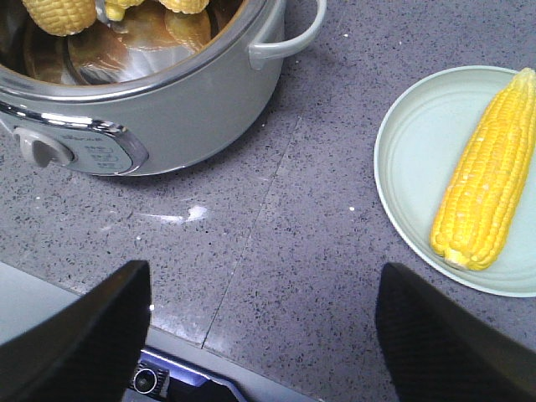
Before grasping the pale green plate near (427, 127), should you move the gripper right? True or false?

true

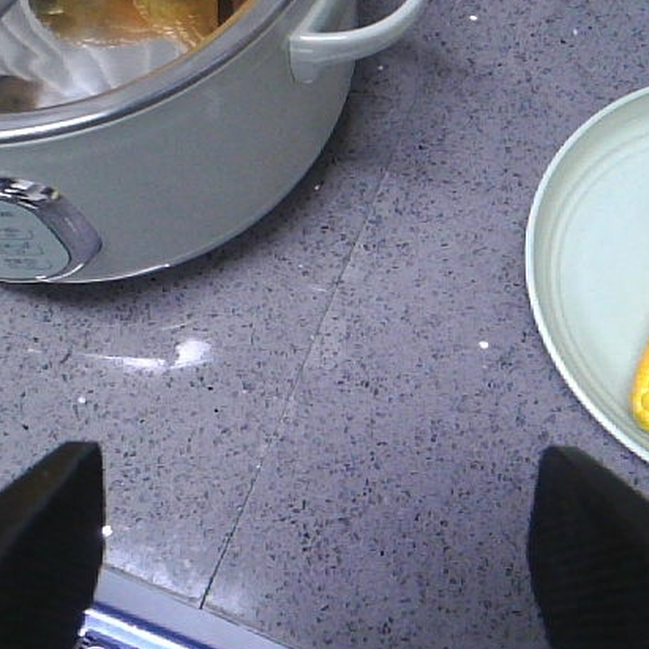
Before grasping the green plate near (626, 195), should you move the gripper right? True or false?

true

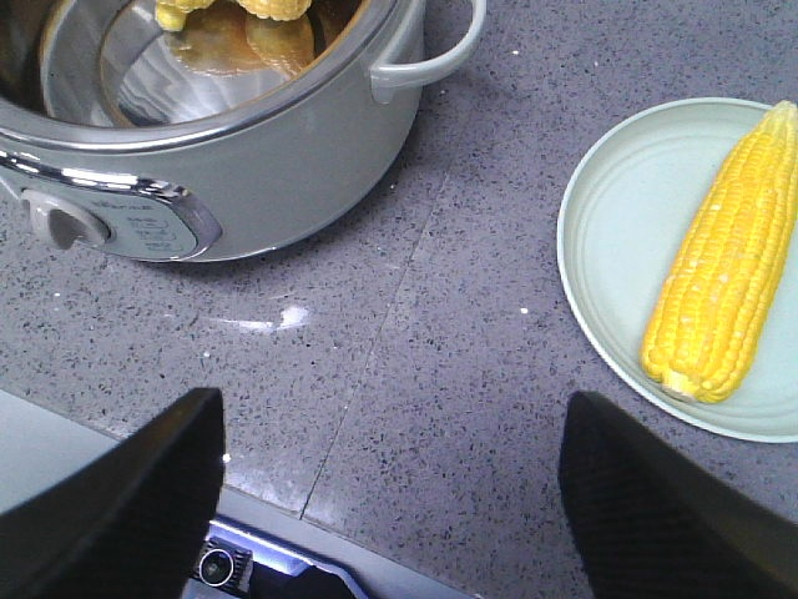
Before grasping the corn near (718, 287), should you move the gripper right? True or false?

true

